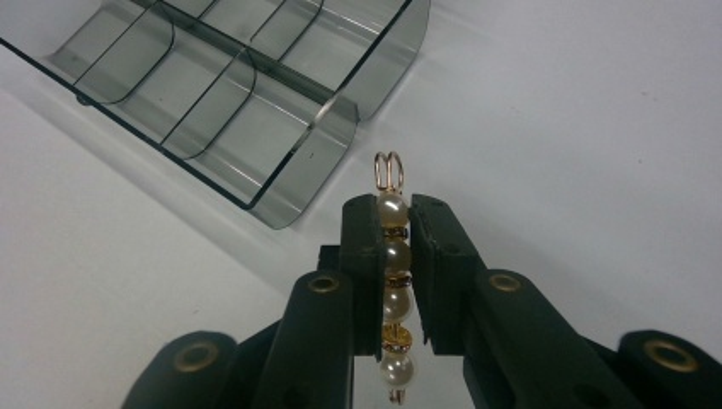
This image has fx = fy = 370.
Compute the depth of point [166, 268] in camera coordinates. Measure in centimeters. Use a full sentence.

Seen from the camera, point [166, 268] lies at a depth of 16.7 cm.

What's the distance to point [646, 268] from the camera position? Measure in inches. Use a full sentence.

Along the camera's viewing axis, point [646, 268] is 5.8 in out.

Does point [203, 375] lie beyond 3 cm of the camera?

yep

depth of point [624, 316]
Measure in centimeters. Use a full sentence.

The z-distance from the camera to point [624, 316] is 14.3 cm.

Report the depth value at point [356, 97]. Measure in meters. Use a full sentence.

The camera is separated from point [356, 97] by 0.151 m.

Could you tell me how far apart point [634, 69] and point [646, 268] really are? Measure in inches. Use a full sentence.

Between point [634, 69] and point [646, 268], the distance is 3.8 in.

